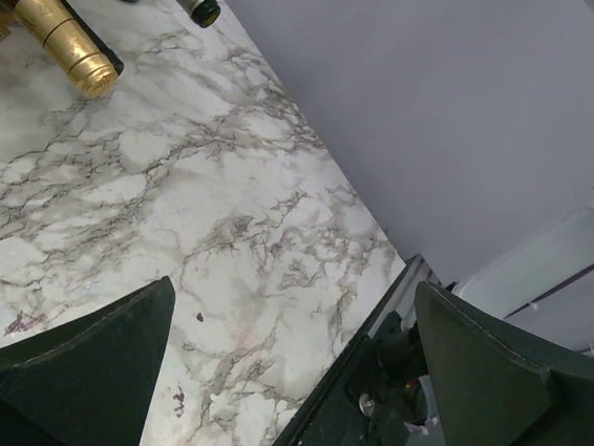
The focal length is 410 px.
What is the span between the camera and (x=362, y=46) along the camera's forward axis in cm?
74.3

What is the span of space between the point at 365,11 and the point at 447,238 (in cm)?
43.7

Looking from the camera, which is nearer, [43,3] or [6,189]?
[43,3]

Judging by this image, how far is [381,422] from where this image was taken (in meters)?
0.495

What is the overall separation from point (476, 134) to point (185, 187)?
1.632ft

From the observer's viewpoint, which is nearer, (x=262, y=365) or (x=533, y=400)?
(x=533, y=400)

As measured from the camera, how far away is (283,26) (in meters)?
0.805

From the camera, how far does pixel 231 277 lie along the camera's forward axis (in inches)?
18.10

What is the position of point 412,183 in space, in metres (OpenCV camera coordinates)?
(0.220, -0.075, 0.775)

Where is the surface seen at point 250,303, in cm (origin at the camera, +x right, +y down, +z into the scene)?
(-5.2, 9.0, 45.9)

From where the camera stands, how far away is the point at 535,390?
68 mm

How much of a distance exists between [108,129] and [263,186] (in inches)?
8.42

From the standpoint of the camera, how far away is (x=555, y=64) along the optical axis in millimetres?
610

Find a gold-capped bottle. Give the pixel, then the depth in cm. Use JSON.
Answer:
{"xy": [72, 58], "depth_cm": 27.5}

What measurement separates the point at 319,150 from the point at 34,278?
21.07 inches

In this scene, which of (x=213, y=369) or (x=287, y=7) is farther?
(x=287, y=7)

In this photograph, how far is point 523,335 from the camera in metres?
0.091

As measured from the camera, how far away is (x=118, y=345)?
0.353ft
